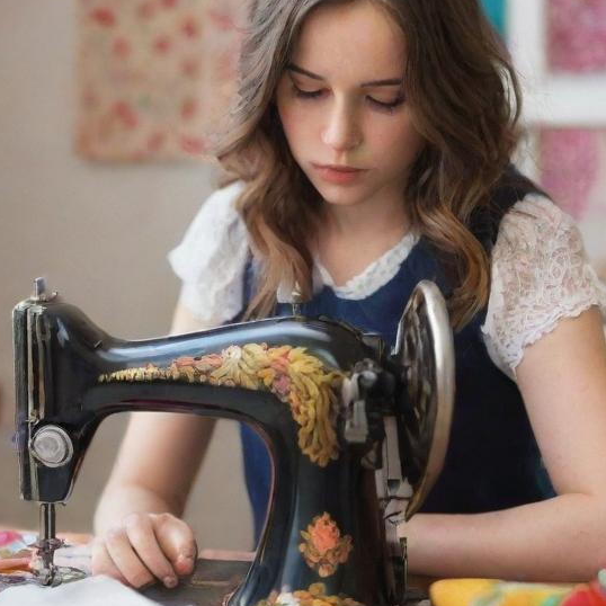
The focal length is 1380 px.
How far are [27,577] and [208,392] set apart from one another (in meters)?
0.27

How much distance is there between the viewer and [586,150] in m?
3.06

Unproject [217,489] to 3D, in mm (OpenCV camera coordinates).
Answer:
(-207, 452, 3365)

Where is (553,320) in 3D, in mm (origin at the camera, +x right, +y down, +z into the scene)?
(280, 19, 1572)

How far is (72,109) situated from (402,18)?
2.05m

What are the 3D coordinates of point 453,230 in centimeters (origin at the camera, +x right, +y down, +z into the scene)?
(18, -9, 163)

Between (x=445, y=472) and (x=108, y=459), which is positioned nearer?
(x=445, y=472)

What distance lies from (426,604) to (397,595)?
0.04m

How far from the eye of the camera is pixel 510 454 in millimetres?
1768

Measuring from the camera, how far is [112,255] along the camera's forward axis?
3392 millimetres

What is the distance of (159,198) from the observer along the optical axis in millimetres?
3359

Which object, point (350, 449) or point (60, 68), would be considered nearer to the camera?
point (350, 449)

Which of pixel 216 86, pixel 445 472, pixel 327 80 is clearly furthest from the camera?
pixel 216 86

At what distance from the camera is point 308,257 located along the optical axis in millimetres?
1744

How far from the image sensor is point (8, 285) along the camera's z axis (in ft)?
11.4

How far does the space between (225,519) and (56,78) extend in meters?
1.17

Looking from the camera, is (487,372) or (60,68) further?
(60,68)

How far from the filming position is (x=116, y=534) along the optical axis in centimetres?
139

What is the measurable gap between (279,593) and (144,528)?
0.67 feet

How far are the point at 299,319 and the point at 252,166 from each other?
0.45 metres

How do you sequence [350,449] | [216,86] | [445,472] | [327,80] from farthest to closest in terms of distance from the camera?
[216,86] > [445,472] > [327,80] > [350,449]

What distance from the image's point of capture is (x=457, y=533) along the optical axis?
4.71 ft

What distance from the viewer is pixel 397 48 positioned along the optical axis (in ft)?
4.85
